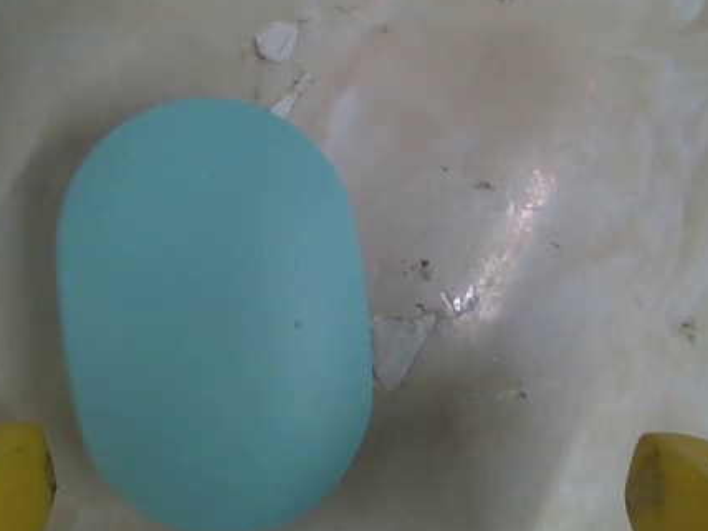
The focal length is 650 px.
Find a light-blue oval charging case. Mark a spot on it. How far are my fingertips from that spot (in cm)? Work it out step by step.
Where the fingertips would meet: at (341, 461), depth ≈ 9.4 cm
Light-blue oval charging case: at (212, 285), depth ≈ 8.6 cm
Ahead = object depth - fingertip depth = 8.6 - 9.4 = -0.8 cm
Right of the fingertips ≈ -1.7 cm
Down from the fingertips ≈ -2.6 cm
Distance = √(ahead² + right² + down²) = √((-0.8)² + (-1.7)² + (-2.6)²) = 3.2 cm
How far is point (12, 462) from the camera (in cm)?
8.5
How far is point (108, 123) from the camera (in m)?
0.107
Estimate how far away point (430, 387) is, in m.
0.118
